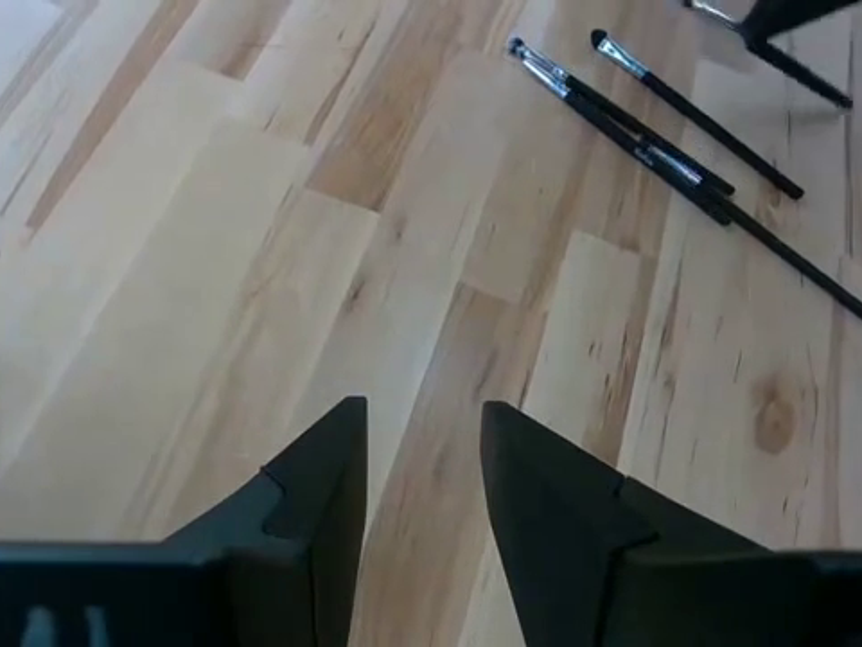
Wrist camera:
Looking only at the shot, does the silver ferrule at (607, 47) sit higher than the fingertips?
Yes.

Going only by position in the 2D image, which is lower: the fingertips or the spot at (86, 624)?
The spot at (86, 624) is lower in the 2D image.

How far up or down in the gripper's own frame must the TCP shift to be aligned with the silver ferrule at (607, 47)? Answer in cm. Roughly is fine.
In gripper coordinates, the vertical correction needed to align with the silver ferrule at (607, 47) is 9 cm up.

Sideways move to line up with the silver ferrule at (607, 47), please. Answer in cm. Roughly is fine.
Seen from the wrist camera, the silver ferrule at (607, 47) is offset from the fingertips by 12 cm right.

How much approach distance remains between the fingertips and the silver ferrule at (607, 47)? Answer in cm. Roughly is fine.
The gripper's remaining advance to be level with the silver ferrule at (607, 47) is 26 cm.

